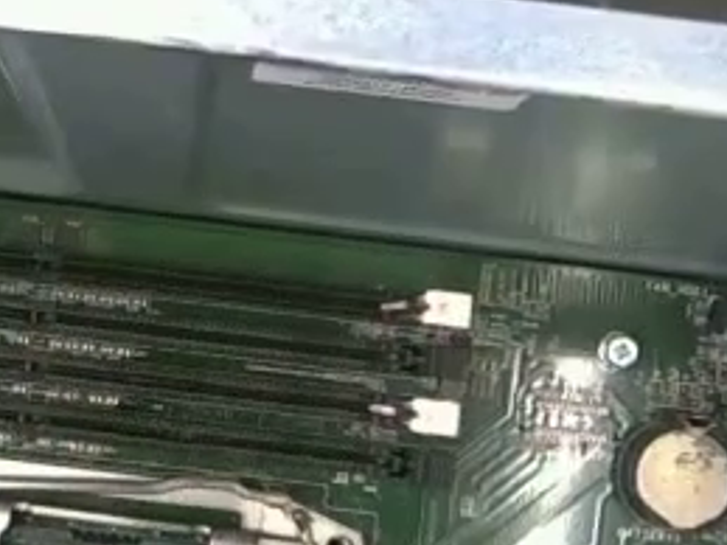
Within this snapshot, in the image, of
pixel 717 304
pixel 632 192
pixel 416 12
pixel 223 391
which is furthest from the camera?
pixel 717 304

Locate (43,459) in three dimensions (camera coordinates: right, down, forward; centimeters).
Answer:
(-6.6, 3.9, 22.2)

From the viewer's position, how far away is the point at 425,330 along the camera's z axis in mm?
229

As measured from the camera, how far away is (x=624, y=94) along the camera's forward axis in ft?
0.287

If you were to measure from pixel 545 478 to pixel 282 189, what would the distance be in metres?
0.091

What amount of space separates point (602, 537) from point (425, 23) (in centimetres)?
17.8

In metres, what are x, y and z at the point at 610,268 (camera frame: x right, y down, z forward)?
(0.050, -0.001, 0.243)

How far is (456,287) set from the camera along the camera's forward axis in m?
0.239

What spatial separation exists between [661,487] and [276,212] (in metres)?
0.098

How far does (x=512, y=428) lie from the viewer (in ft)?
0.785

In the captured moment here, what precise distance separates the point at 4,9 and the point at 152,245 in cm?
15.0

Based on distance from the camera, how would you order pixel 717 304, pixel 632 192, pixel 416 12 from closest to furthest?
pixel 416 12, pixel 632 192, pixel 717 304

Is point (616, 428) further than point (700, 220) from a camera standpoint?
Yes

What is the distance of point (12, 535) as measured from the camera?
8.44 inches

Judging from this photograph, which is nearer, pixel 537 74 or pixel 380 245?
pixel 537 74

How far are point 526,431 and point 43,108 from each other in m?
0.127

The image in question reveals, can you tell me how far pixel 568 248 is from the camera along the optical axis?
226 millimetres

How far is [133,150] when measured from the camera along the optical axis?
0.575 feet

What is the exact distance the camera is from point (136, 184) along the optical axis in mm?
200

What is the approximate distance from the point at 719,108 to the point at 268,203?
124 mm

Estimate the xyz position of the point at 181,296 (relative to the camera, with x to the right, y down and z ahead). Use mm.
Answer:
(-38, 5, 228)

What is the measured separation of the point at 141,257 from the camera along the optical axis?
22.7 centimetres

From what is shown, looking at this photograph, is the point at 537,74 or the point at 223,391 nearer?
the point at 537,74
